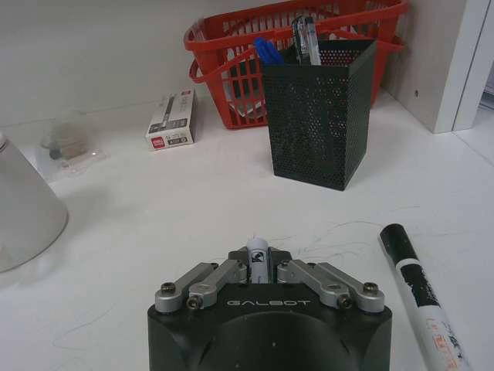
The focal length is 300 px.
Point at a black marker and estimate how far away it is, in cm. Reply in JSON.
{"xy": [443, 352], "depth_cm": 14.9}
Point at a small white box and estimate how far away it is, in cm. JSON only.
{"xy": [170, 129], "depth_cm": 37.7}
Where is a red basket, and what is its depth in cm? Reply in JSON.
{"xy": [220, 40], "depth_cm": 30.9}
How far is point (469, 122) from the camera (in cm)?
30.9
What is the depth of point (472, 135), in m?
0.304
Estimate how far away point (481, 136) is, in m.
0.300
